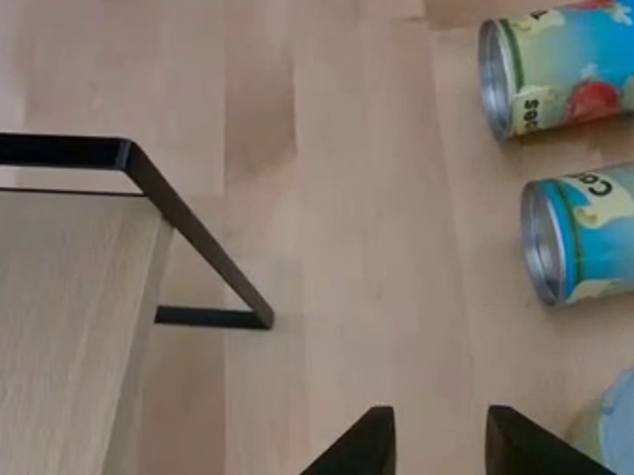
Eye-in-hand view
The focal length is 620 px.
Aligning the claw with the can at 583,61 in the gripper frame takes 3.9 inches right and 3.0 inches up.
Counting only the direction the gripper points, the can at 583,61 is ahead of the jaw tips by 10.4 inches.
